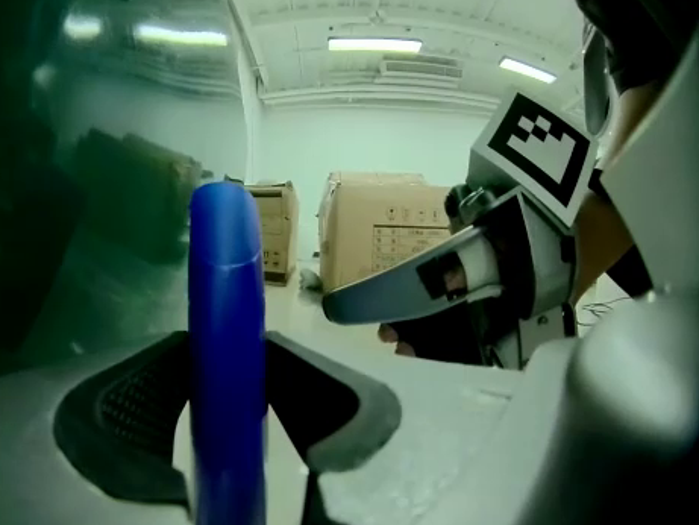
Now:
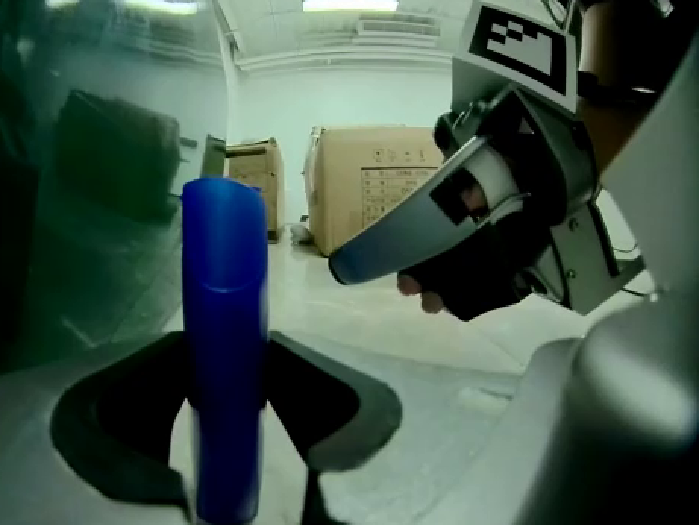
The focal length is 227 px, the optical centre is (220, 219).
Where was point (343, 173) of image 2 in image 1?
[355, 229]
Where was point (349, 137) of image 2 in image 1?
[364, 193]
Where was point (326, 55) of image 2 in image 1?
[348, 94]
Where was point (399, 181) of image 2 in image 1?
[410, 240]
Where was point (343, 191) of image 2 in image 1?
[354, 247]
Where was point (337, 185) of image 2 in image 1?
[348, 241]
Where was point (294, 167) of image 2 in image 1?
[310, 207]
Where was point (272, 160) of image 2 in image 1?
[287, 203]
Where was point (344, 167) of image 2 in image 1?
[357, 223]
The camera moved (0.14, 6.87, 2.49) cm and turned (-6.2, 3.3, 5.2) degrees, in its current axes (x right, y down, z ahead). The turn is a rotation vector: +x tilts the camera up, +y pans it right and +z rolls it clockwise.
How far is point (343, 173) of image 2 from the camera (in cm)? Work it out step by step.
Match in image 1: (355, 229)
Lens distortion: too large to triangulate
Estimated depth: about 67.9 cm
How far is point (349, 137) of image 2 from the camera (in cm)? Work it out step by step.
Match in image 1: (364, 193)
Lens distortion: too large to triangulate
Estimated depth: about 66.6 cm
